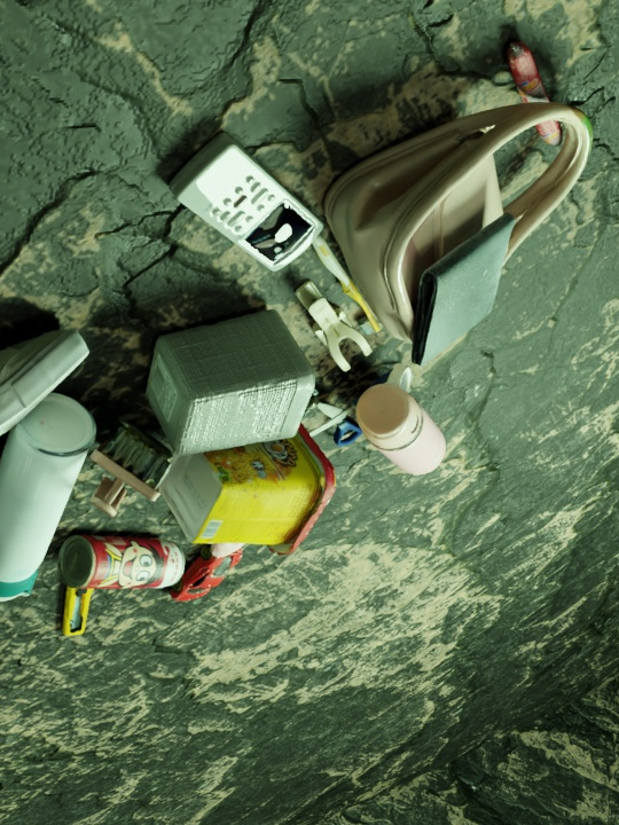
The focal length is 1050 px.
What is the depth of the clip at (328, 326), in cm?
94.6
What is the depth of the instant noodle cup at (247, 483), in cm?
96.1
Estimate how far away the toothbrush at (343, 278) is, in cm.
94.1
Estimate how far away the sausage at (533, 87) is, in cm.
86.6
